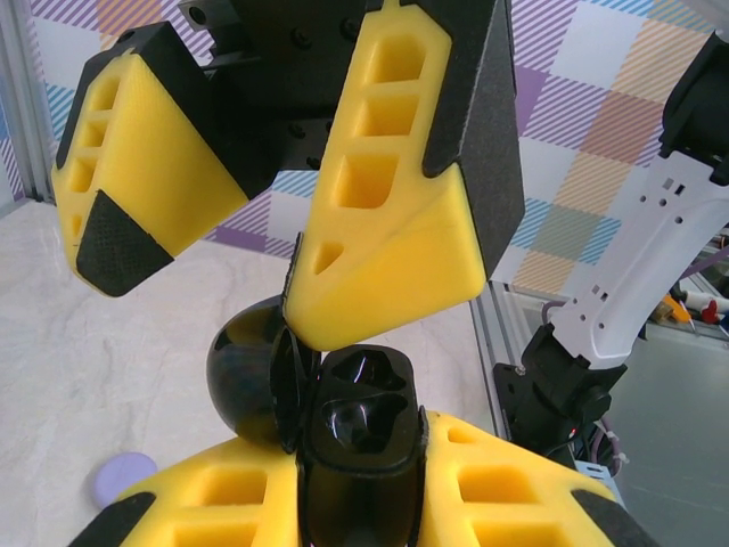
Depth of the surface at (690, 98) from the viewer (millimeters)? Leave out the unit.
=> 325
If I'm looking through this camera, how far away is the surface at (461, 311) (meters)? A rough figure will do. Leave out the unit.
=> 0.70
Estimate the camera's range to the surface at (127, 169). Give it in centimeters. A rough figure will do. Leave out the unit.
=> 12
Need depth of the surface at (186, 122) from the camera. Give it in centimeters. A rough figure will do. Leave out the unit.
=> 13
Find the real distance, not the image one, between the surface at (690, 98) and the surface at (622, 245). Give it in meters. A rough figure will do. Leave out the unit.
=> 0.12
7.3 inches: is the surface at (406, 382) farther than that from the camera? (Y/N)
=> N
